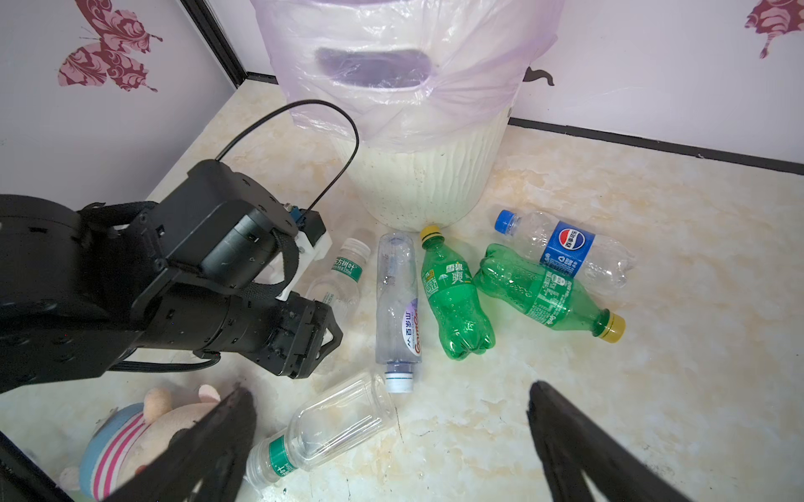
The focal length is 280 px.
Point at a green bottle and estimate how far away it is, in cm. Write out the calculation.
Pixel: (537, 290)
Opposite edges: (539, 321), (564, 274)
Span in the image = √((564 − 539)² + (321 − 274)²) = 53 px
Actual span ≈ 5.7 cm
Depth = focal length × actual span ÷ span in the image = 280 × 5.7 ÷ 53 = 30.1 cm
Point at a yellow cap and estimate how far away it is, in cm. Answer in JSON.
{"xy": [615, 328], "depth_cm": 30.4}
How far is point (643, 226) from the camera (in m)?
0.39
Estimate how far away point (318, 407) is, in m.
0.31
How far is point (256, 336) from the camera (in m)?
0.25
